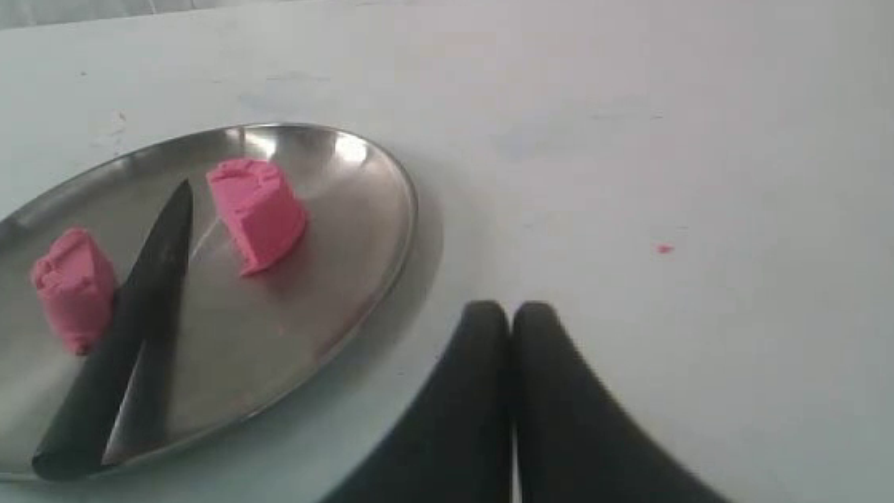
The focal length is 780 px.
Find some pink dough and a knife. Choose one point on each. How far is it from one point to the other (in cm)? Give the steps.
Pink dough: pixel (261, 209), depth ≈ 39.5 cm
Knife: pixel (75, 439), depth ≈ 28.9 cm
Difference across the image ≈ 8.3 cm
Depth difference = 39.5 − 28.9 = 10.6 cm
Straight-line distance = √(difference across the image² + depth difference²) = √(8.3² + 10.6²) = 13.5 cm
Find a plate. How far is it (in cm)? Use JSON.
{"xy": [253, 336], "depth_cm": 36.1}
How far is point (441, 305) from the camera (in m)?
0.368
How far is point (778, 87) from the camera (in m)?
0.494
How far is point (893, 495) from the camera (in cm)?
26.2
